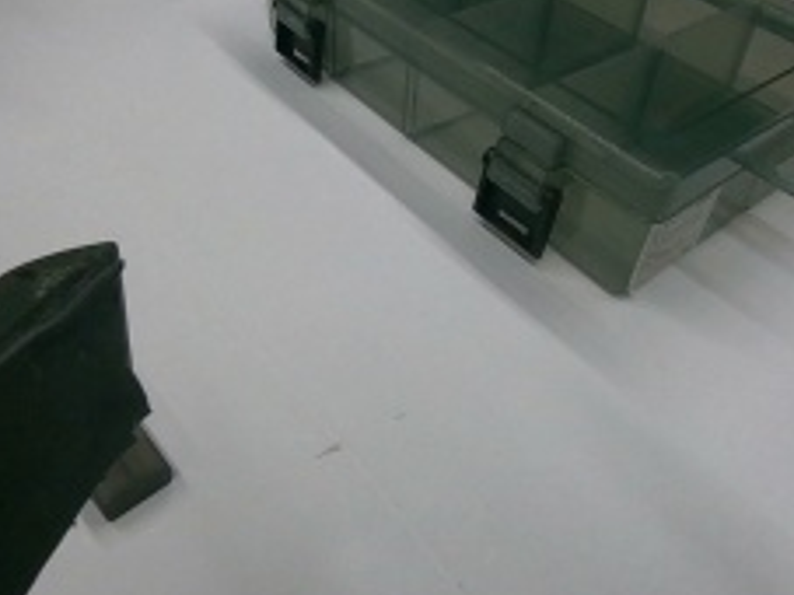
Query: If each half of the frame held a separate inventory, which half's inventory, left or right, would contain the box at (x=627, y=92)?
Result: right
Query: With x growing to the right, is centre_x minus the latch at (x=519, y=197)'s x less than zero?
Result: yes
